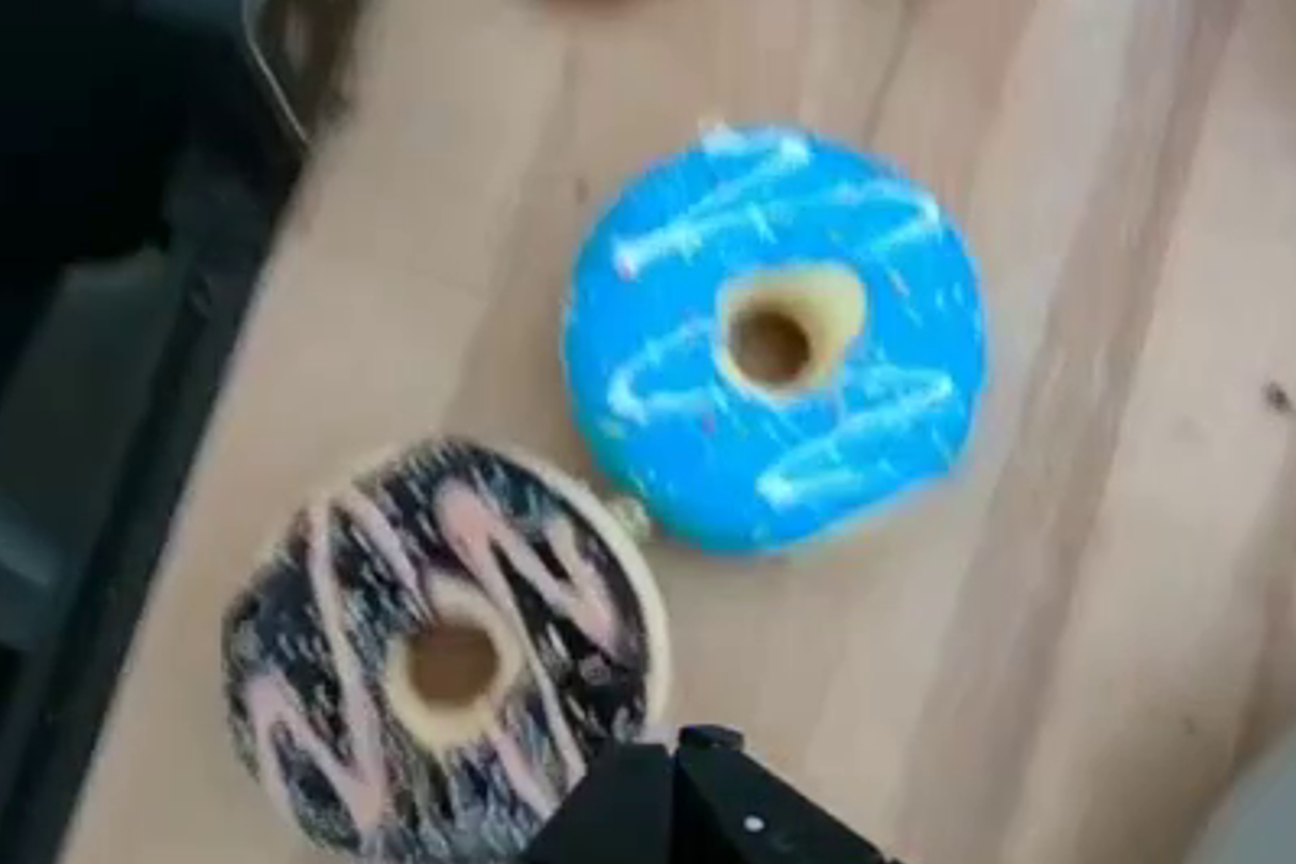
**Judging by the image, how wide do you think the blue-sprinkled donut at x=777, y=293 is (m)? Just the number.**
0.079

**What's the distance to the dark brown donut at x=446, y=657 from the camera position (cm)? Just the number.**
19.0

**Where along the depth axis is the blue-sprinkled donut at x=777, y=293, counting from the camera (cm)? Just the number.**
19.5

